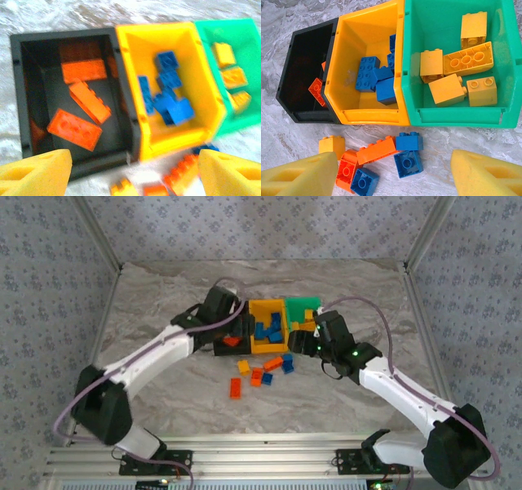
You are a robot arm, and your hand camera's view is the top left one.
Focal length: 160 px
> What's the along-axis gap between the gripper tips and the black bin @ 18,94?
around 7.8 cm
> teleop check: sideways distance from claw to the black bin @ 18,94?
left by 11.9 cm
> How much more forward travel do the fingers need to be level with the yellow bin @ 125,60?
around 12.9 cm
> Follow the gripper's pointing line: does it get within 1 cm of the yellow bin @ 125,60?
no
